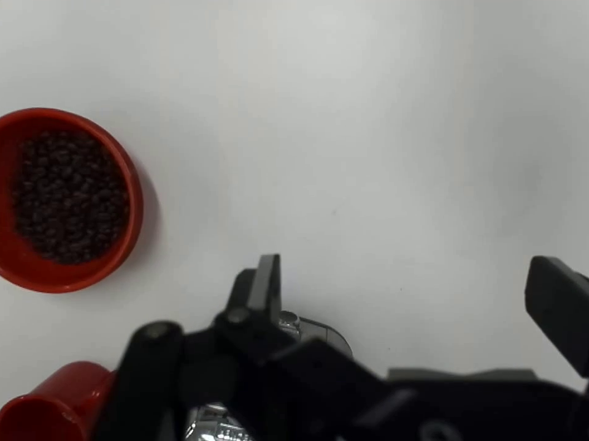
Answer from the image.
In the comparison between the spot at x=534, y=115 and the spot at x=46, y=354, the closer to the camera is the spot at x=534, y=115.
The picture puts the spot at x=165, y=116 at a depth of 445 mm.
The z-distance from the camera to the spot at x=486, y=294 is 432 mm.
